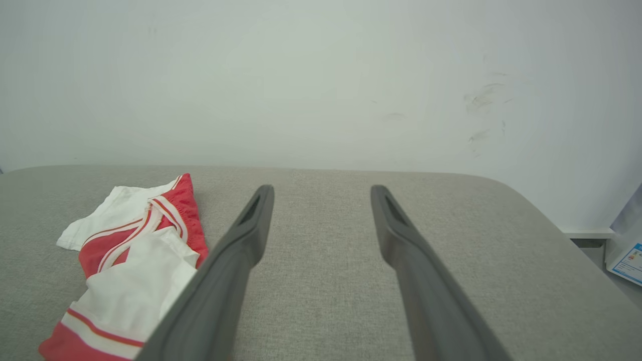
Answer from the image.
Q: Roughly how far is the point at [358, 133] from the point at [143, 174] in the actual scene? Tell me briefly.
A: It comes to 46.8 cm.
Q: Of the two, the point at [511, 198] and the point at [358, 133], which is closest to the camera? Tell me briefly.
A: Going with the point at [511, 198].
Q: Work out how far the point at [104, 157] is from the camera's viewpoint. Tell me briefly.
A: About 68.0 cm.
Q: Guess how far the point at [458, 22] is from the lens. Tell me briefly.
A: 47.7 cm or so.
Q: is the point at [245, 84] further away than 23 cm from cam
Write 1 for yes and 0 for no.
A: 1
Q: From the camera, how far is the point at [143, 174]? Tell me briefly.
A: It's roughly 46.3 cm from the lens.
